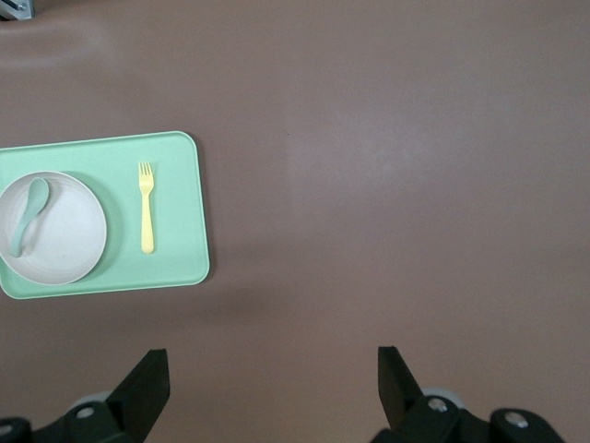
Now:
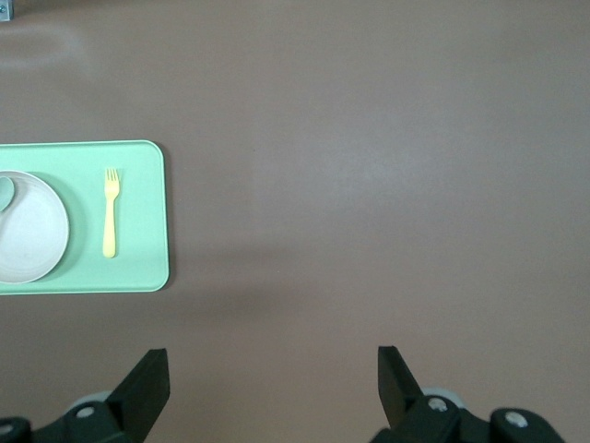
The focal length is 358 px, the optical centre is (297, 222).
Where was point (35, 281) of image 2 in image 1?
[76, 281]
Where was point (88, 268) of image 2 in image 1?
[127, 265]
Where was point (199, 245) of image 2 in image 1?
[238, 235]
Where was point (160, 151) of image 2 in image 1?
[193, 142]
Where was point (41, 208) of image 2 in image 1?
[76, 207]
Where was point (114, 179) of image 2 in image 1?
[148, 173]
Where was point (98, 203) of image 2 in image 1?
[133, 199]
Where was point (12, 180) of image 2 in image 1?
[46, 181]
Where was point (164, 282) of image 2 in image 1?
[205, 275]
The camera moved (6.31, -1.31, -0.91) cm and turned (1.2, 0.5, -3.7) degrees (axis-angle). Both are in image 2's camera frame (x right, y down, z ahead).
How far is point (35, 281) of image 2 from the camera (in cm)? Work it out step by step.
Same point in image 1: (76, 281)
Lens distortion: small
With the camera's turn undone = (76, 281) rotated by (-1.2, -0.5, 3.7) degrees = (67, 274)
Disparity in x = 67 − 35 = 32 px
Pixels from centre = 67 − 297 = -230 px
Depth = (focal length × move right − pixels from centre × move ahead) ÷ disparity = (358 × 6.31 − (-230) × (-0.91)) ÷ 32 = (2258.98 − 209.3) ÷ 32 = 2049.68 ÷ 32 = 64.1 cm
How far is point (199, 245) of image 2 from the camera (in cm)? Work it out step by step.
Same point in image 1: (238, 235)
Lens distortion: small
With the camera's turn undone = (238, 235) rotated by (-1.2, -0.5, 3.7) degrees = (234, 239)
Disparity in x = 234 − 199 = 35 px
Pixels from centre = 234 − 297 = -63 px
Depth = (focal length × move right − pixels from centre × move ahead) ÷ disparity = (358 × 6.31 − (-63) × (-0.91)) ÷ 35 = (2258.98 − 57.33) ÷ 35 = 2201.65 ÷ 35 = 62.9 cm
